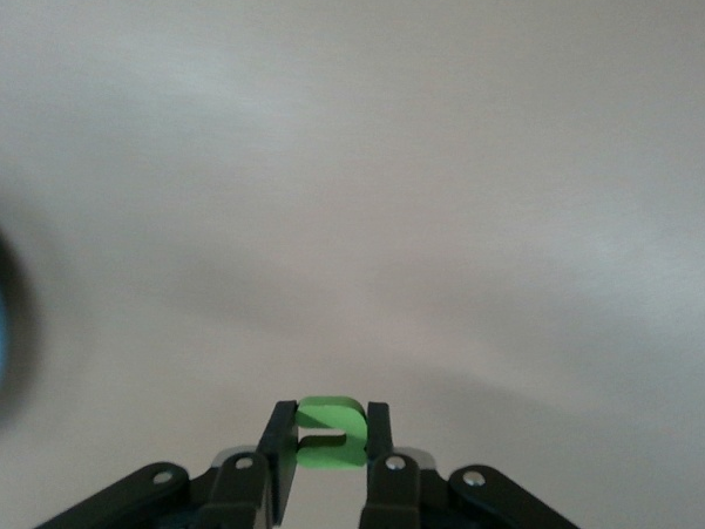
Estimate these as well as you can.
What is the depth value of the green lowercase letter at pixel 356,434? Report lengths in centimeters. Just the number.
15.3
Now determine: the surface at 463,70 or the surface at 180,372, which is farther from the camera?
surface at 180,372
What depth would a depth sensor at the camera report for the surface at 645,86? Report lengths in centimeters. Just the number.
23.7
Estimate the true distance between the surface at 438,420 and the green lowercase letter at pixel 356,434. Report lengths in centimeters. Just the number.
13.5
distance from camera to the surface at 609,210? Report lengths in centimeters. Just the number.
24.7
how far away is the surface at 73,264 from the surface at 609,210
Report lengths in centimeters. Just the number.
31.9
